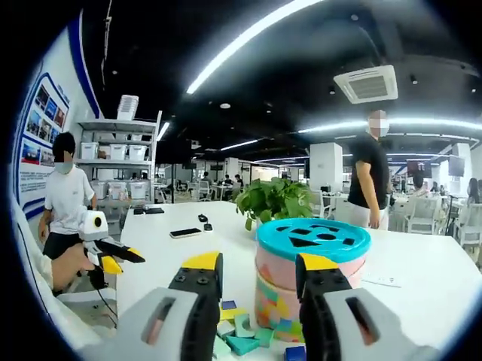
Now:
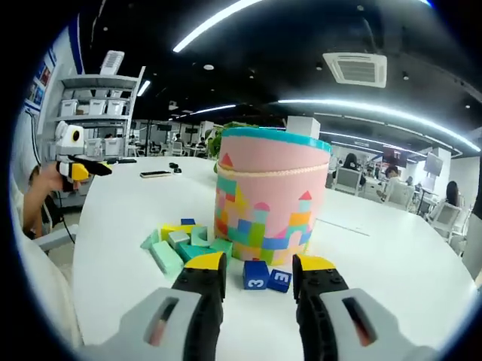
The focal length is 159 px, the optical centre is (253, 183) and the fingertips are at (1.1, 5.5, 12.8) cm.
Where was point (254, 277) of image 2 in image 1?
[294, 357]
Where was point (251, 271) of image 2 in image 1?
[292, 354]
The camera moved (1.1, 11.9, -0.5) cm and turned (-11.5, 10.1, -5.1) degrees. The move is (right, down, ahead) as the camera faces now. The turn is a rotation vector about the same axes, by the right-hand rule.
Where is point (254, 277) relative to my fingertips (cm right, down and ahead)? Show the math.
Same point in image 1: (294, 357)
Lens distortion: too large to triangulate
Estimated depth ~ 16.8 cm
Right of the camera ~ 0.2 cm
Down from the camera ~ 11.5 cm
From the fingertips = (right, down, depth) - fingertips = (0.2, 11.5, 16.8) - (1.1, 5.5, 12.8) = (-0.9, 6.0, 4.0) cm
If I closed now, would that point be between the fingertips? no
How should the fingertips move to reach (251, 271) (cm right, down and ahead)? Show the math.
Same point in image 1: (292, 354)
Lens distortion: too large to triangulate
Estimated depth ~ 17.7 cm
Right of the camera ~ -0.2 cm
Down from the camera ~ 11.0 cm
From the fingertips = (right, down, depth) - fingertips = (-0.2, 11.0, 17.7) - (1.1, 5.5, 12.8) = (-1.3, 5.5, 4.9) cm
If I closed now, would that point be between the fingertips? no
